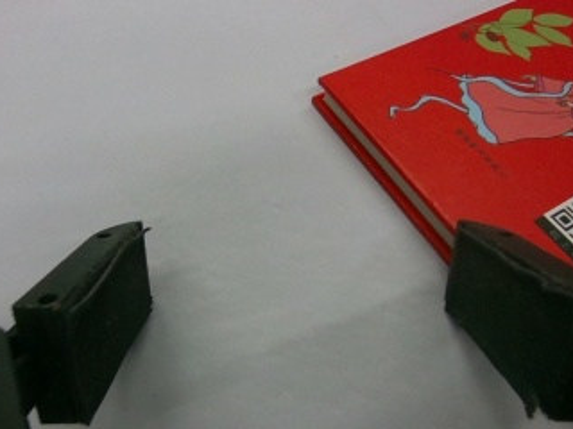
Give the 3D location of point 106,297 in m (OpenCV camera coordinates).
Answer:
(-0.032, 0.015, 0.068)

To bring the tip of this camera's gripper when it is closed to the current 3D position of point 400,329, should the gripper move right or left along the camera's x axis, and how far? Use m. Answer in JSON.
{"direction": "right", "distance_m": 0.024}

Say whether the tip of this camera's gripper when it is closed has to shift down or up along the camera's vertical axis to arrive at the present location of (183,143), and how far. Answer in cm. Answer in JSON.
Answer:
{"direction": "up", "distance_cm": 3.0}

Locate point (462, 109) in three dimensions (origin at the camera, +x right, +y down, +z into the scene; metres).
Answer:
(0.054, -0.032, 0.120)

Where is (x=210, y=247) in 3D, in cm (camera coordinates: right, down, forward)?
(-2.1, 0.9, 10.8)

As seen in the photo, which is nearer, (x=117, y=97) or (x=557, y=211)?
(x=557, y=211)

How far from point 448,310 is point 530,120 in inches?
2.53

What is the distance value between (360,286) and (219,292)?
0.123 ft

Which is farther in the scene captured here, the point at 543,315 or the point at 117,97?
the point at 117,97

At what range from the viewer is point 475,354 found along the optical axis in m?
0.097

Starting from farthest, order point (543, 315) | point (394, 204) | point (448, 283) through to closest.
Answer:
point (394, 204) → point (448, 283) → point (543, 315)

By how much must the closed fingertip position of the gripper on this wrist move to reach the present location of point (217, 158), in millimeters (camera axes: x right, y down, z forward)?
(-27, -24, 10)

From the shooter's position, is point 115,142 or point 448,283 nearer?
point 448,283

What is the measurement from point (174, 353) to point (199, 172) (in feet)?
0.177

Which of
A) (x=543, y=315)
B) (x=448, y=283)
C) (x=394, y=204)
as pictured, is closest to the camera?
(x=543, y=315)

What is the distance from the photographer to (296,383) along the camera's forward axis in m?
0.092

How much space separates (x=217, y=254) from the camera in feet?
0.351

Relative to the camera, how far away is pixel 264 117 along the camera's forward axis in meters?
0.132

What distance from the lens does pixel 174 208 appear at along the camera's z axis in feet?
0.372

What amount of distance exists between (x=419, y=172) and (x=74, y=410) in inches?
3.78

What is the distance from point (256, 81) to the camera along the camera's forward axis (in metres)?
0.140

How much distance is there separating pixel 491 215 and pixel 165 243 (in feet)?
0.287

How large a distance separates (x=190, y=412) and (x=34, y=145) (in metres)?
0.097

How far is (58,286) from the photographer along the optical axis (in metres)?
0.061

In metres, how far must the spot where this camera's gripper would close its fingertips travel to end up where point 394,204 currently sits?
0.029

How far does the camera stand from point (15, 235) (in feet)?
0.349

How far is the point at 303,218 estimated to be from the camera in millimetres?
113
